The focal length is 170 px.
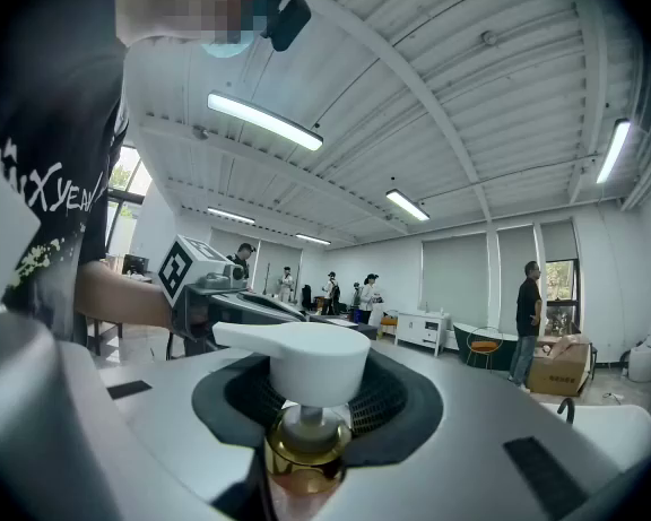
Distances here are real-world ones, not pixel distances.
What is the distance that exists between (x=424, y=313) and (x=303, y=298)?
12.183ft

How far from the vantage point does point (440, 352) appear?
323.8 cm

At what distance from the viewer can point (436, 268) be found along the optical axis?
408.2 cm

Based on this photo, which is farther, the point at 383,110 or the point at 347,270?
the point at 347,270

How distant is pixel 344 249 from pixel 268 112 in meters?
5.43

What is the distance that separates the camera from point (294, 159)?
2496mm

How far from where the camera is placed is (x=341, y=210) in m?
4.24

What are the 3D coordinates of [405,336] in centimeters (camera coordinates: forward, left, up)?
(372.3, -191.7, -181.6)

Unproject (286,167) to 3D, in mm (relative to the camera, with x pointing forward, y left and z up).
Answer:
(2538, 629, 1516)

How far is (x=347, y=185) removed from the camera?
10.227 feet

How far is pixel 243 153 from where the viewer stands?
214.4 centimetres

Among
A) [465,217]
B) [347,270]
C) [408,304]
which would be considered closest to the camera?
[465,217]

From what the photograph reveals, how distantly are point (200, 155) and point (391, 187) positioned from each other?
3.54 m

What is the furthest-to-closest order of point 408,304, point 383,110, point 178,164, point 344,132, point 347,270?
point 347,270, point 408,304, point 178,164, point 344,132, point 383,110

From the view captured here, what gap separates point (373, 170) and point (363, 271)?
12.520 feet

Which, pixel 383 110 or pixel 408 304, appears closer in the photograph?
pixel 383 110

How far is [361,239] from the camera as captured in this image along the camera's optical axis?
5958 millimetres

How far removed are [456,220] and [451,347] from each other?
2953 millimetres

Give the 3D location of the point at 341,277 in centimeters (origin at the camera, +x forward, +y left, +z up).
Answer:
(641.1, -62.0, -64.2)

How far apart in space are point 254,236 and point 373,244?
13.324 ft

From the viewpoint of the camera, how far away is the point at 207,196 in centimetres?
360.1

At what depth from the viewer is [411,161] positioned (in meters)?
2.20

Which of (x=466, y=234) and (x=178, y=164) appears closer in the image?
(x=178, y=164)
